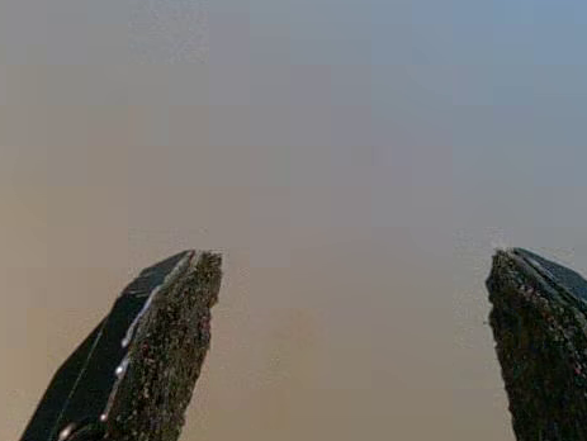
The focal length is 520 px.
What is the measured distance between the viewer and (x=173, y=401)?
0.303 ft

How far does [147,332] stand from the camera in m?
0.08

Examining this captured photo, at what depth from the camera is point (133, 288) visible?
0.09 meters

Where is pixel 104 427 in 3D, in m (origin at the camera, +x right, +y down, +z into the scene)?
(-0.024, 0.026, 0.066)

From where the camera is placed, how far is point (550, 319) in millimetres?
83

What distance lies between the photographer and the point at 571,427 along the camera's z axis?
0.245ft

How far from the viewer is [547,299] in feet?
0.28

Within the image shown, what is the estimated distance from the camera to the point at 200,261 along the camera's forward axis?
104mm

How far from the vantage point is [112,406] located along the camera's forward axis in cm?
6.8

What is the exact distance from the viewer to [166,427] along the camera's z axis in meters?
0.09

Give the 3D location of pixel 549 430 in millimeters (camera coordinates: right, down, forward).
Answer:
(40, 33, 81)
